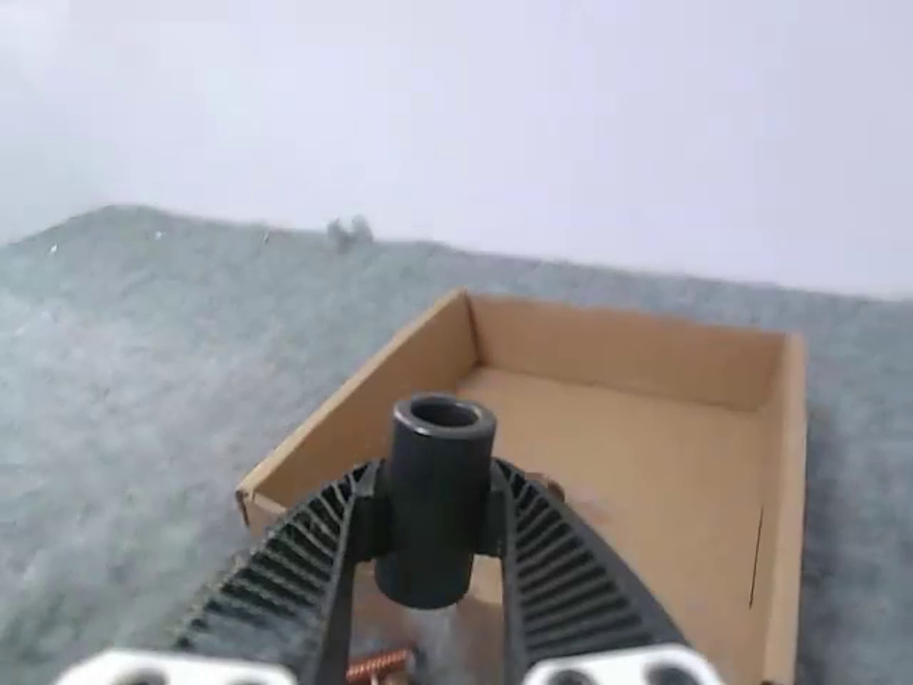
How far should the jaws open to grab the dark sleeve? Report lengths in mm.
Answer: 18 millimeters
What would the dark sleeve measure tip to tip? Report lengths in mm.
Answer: 38 millimeters
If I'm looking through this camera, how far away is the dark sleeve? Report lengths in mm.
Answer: 112 millimeters
